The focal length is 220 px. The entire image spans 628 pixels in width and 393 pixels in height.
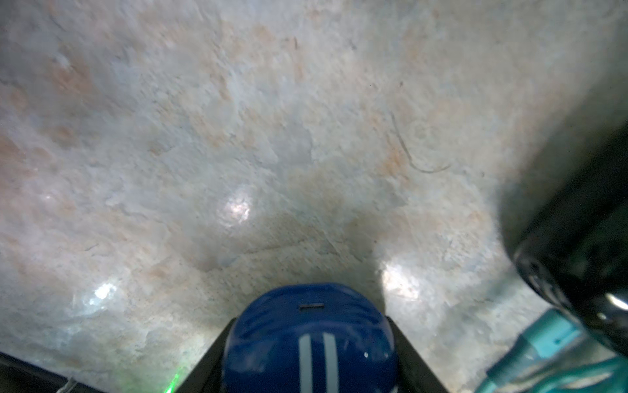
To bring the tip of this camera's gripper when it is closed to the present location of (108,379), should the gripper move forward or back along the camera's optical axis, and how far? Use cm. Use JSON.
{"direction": "forward", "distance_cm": 1.8}

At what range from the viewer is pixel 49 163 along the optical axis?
0.083 metres

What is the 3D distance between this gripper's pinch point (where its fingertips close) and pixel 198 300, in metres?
0.050

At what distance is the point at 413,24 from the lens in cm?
6.5

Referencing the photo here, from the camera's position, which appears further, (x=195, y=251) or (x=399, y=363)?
(x=195, y=251)

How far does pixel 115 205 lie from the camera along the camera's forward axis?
8.7 centimetres

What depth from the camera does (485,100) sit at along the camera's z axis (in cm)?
6.9

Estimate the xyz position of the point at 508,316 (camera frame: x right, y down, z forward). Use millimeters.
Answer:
(81, 45, 90)

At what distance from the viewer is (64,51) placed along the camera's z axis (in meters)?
0.073

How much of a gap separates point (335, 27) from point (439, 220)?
0.070 meters

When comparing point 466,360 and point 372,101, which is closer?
point 372,101

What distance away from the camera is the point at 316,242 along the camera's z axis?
0.283ft

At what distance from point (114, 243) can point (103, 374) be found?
2.94 inches

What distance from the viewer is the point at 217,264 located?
0.298 ft

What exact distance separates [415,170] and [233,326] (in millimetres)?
81

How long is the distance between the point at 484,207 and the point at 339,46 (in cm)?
7.1

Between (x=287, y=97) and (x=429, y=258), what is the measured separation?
0.250 ft

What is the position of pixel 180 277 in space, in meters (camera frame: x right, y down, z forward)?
(-0.055, 0.031, 0.094)

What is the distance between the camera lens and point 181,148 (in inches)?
3.13

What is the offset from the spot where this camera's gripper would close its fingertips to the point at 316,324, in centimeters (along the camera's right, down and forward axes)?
(0.2, -1.6, -3.0)

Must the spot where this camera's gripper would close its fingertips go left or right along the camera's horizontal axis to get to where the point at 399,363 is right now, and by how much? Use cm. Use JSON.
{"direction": "right", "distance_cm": 2.8}

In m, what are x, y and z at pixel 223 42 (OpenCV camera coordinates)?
(-0.027, -0.047, 0.070)

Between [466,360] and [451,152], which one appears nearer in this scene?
[451,152]

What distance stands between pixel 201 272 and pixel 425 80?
10.6 cm

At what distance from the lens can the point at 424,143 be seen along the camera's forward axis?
7.4 centimetres
